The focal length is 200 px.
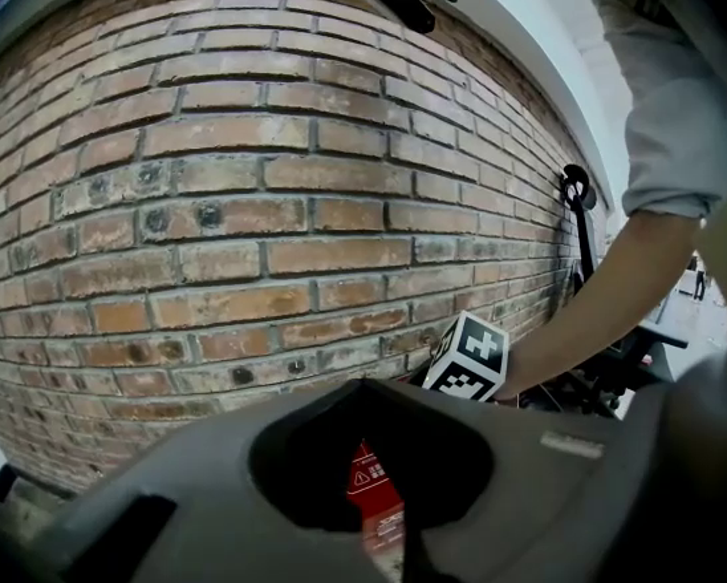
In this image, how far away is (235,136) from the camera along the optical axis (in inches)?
7.47

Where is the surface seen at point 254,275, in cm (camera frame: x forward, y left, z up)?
(24.9, 14.8, 2.1)

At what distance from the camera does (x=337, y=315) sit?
12.46 inches

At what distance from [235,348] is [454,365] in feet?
0.95

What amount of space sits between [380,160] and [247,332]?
334 millimetres

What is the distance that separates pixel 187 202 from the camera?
188mm

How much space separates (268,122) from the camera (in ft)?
0.66

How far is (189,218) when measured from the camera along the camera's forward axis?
0.19 m

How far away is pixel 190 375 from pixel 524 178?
91.6cm

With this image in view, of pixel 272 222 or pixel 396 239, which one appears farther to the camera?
pixel 396 239

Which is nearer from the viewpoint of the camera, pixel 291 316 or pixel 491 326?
pixel 491 326

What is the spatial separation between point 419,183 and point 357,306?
0.24 metres

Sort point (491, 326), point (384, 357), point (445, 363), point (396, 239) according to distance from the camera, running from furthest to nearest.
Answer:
point (384, 357)
point (396, 239)
point (491, 326)
point (445, 363)

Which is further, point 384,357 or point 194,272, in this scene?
point 384,357

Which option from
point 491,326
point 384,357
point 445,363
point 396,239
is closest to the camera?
point 445,363

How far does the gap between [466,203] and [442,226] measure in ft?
0.29

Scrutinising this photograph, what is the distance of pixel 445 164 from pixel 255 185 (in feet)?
1.11

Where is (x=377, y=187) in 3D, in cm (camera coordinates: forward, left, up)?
(29.1, -2.3, 16.2)

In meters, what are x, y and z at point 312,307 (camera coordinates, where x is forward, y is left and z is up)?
(0.295, 0.077, -0.024)

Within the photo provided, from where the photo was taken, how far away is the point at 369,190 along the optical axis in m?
0.29

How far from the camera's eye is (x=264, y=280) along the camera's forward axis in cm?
25.7

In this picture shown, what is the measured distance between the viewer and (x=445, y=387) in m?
0.19

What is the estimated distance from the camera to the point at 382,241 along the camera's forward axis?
31.7 centimetres
